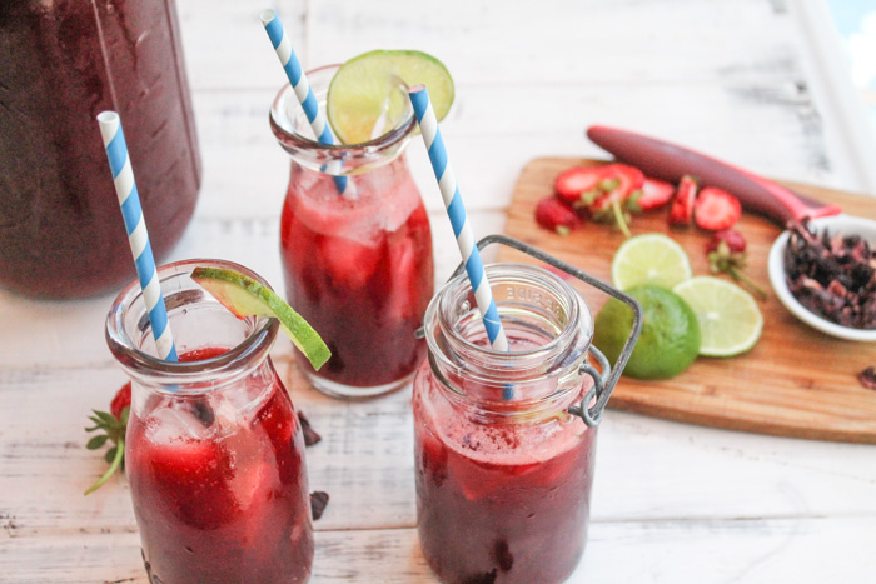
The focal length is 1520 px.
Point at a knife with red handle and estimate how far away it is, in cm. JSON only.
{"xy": [707, 173], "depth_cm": 82.3}
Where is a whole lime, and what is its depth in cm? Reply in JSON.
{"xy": [656, 335], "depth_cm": 71.2}
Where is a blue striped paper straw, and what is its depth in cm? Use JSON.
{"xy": [458, 215], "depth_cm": 58.9}
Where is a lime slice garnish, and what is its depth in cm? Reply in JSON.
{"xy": [262, 305], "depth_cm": 56.7}
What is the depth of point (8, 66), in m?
0.645
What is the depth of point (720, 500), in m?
0.695
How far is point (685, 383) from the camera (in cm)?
73.2
